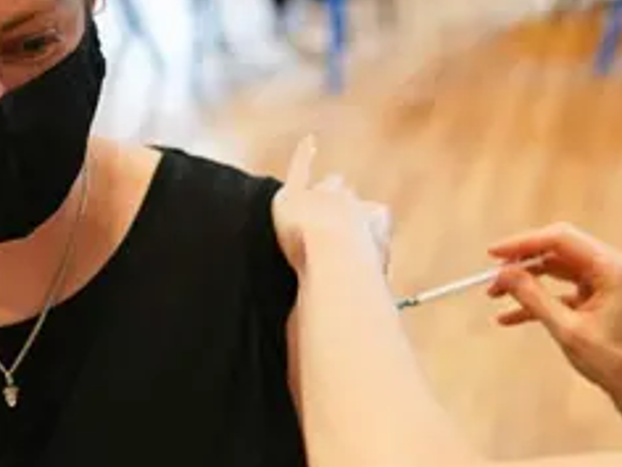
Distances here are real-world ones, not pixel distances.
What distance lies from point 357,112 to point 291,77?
441 mm

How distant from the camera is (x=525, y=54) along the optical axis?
4861 millimetres

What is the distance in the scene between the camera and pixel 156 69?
4846mm

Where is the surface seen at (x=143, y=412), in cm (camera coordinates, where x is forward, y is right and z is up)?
(123, -13, -14)

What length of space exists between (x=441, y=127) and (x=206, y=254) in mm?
2979

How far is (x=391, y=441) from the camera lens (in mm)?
933

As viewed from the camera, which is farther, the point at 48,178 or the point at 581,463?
the point at 48,178

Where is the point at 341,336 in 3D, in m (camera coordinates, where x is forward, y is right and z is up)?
(1.04, 0.02, -0.07)

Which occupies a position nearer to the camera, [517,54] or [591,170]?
[591,170]

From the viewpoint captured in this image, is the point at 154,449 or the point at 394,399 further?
the point at 154,449

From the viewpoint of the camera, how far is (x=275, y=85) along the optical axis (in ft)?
15.3

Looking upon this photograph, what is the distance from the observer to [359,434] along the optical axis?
95 cm

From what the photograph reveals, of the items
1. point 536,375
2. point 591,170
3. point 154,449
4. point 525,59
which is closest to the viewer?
point 154,449

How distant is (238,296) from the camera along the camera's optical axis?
1.25 meters

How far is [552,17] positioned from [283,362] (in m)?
4.21

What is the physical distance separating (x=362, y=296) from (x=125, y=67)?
3.92m

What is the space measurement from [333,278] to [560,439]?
1.60 meters

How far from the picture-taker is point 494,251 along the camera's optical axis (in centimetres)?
141

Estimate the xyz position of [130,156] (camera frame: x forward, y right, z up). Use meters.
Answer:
(1.34, -0.16, 0.07)

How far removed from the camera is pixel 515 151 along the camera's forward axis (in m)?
3.98

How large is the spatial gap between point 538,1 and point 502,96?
3.88ft

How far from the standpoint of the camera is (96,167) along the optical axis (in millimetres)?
1323

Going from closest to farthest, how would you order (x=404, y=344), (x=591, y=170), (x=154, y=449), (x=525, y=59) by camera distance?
1. (x=404, y=344)
2. (x=154, y=449)
3. (x=591, y=170)
4. (x=525, y=59)
